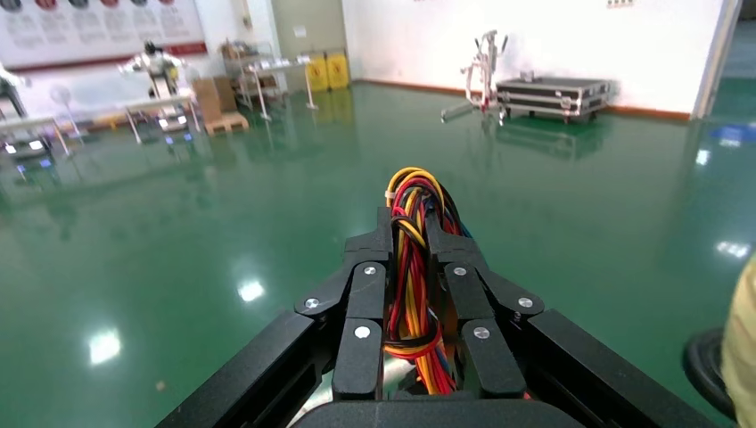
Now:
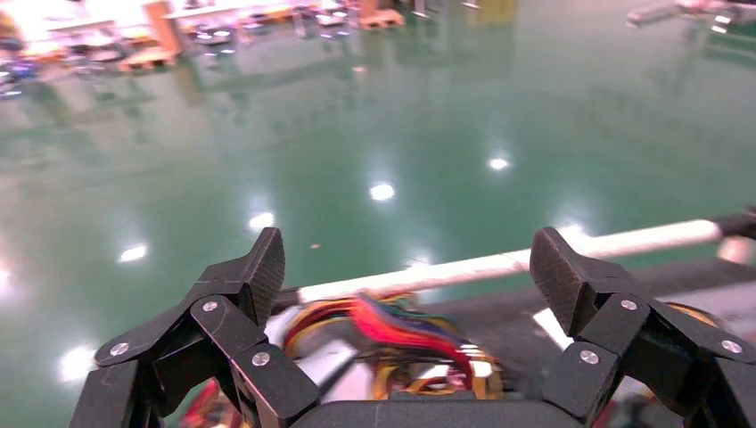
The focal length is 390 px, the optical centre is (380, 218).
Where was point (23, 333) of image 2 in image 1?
out of view
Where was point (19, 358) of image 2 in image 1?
out of view
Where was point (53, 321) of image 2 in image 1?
out of view
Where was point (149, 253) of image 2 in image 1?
out of view
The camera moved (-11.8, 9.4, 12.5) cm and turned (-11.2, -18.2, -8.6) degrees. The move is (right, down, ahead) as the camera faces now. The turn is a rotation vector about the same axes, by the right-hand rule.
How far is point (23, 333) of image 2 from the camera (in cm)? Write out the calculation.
Match in image 1: out of view, so can't triangulate
Estimated depth ≈ 164.6 cm
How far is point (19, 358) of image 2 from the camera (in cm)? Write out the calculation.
Match in image 1: out of view, so can't triangulate
Estimated depth ≈ 154.8 cm
